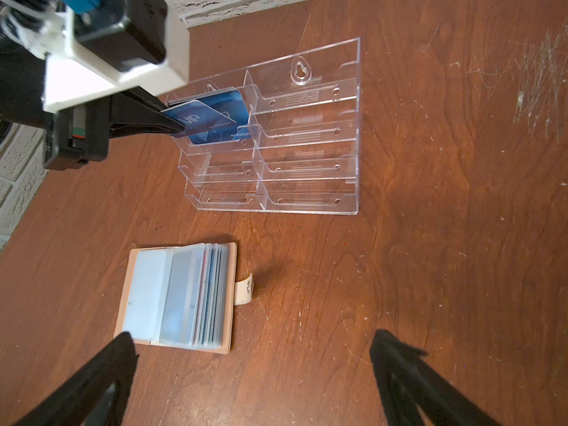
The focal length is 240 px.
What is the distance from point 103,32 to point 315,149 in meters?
0.221

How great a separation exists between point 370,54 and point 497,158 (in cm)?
17.7

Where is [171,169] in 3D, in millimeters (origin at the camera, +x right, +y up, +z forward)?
(-174, 63, 349)

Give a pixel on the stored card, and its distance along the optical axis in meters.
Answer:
(226,97), 0.225 meters

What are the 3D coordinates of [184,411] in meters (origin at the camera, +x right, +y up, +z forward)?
(-0.099, -0.181, 0.226)

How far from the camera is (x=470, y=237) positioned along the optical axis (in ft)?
0.703

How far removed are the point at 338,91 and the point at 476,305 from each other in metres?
0.240

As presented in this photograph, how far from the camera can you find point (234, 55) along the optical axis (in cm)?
39.6

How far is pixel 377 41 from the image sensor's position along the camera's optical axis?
0.312 meters

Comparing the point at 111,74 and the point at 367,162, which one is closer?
the point at 111,74

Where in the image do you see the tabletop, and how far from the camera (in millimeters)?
(442,257), 214 millimeters

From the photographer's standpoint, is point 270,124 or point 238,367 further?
point 270,124

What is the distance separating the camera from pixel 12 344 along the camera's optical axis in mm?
327

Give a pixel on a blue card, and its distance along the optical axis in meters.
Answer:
[200, 120], 0.244 meters

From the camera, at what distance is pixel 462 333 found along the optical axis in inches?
7.66

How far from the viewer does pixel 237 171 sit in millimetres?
305

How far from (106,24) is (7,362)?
505 millimetres

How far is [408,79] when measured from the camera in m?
0.280

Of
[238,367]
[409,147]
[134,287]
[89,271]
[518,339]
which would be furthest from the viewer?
[89,271]

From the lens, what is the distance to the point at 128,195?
36.2 centimetres

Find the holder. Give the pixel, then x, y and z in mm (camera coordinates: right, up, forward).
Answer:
[147, 295], at (-164, -92, 269)
